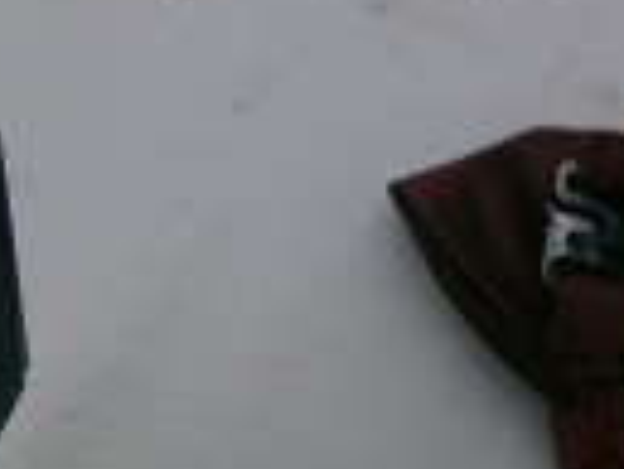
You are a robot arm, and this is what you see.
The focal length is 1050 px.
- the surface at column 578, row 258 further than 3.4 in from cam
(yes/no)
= yes
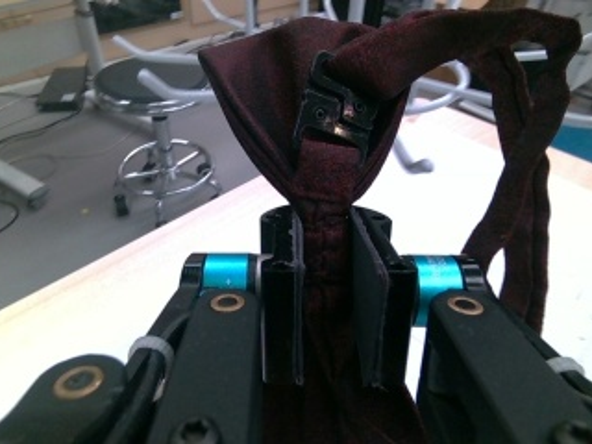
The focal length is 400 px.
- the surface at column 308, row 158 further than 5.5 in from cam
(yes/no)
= no
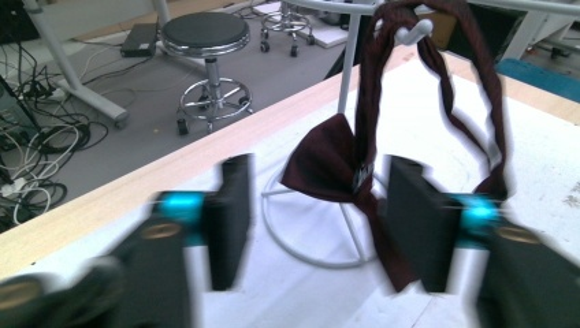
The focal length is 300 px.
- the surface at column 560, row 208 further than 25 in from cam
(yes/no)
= no
